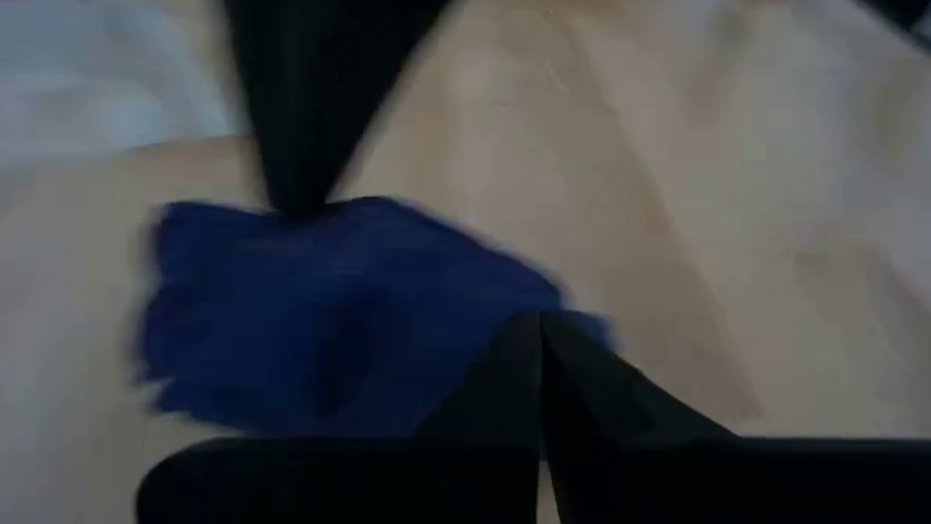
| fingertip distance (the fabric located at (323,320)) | 0.046 metres |
